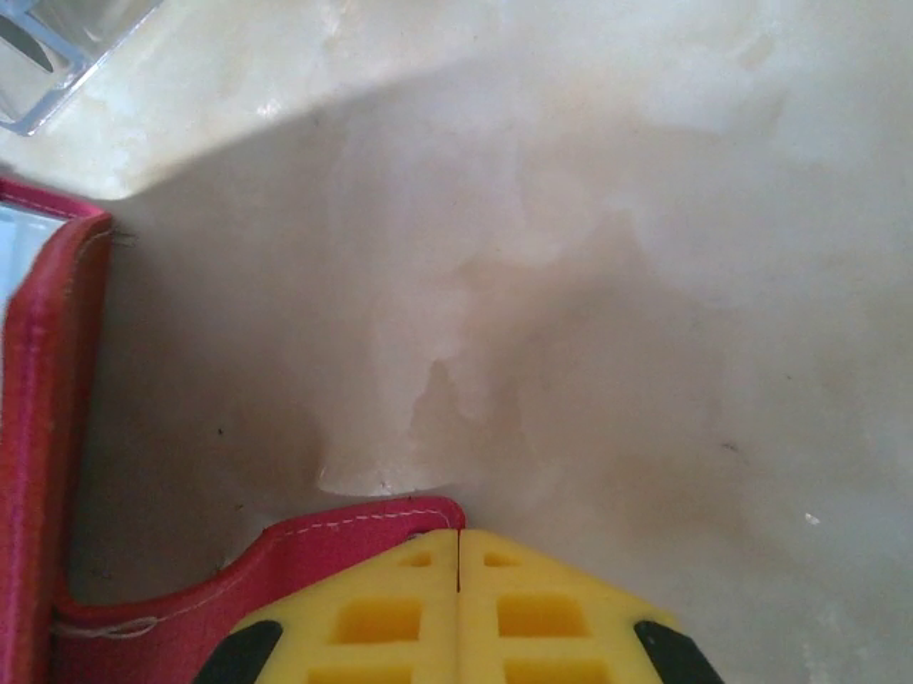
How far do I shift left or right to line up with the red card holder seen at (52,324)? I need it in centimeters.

6 cm to the left

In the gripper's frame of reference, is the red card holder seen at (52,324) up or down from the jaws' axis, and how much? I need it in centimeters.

4 cm up

